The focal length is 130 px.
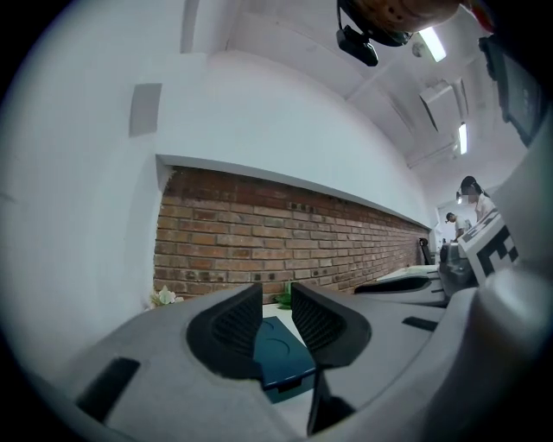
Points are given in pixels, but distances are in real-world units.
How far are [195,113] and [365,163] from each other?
1.38 metres

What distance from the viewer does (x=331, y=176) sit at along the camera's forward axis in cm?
77.9

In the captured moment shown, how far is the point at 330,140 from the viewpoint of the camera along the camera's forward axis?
2.895ft

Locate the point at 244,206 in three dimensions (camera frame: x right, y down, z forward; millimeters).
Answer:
(-170, -72, 677)

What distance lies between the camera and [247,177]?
72.0 cm

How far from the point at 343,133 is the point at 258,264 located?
1.33 meters

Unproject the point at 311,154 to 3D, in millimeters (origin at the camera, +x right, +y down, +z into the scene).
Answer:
(222, -416, 750)

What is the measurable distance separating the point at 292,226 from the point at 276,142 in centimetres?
49.5

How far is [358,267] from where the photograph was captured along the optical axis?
91.2 centimetres

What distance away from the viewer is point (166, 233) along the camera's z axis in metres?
0.50

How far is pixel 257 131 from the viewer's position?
24.68 inches

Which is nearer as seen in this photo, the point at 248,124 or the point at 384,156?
the point at 248,124

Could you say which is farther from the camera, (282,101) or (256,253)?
(282,101)

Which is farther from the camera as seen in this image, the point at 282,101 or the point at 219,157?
the point at 282,101

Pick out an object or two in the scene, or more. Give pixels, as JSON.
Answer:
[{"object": "box", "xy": [281, 354]}]

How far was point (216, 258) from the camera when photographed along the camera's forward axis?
0.57 metres

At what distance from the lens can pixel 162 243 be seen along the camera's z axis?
490 mm

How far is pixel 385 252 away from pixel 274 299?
1291 millimetres
